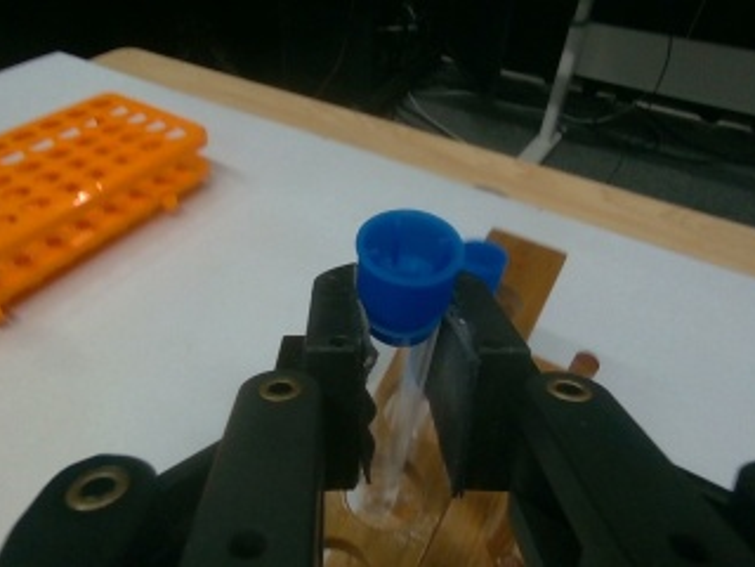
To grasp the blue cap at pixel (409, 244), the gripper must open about 14 millimeters.
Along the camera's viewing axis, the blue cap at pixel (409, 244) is 78 millimeters out.
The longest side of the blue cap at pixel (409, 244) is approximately 21 millimeters.
